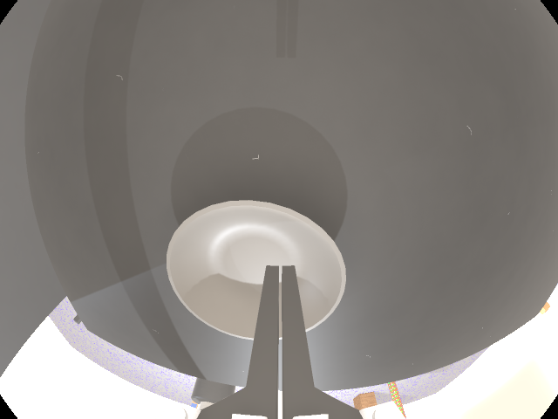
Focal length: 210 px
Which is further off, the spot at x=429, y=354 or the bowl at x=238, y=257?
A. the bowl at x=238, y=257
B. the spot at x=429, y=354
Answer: B
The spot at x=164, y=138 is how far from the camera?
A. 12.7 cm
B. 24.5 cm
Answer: A
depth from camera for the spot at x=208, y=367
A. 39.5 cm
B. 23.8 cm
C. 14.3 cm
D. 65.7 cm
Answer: B
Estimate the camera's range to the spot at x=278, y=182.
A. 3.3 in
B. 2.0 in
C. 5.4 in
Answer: C
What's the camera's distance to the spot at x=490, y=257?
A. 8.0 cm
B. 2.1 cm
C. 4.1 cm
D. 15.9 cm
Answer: D
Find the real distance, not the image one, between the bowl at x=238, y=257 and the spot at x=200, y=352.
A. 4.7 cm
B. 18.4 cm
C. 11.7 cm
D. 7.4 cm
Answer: B
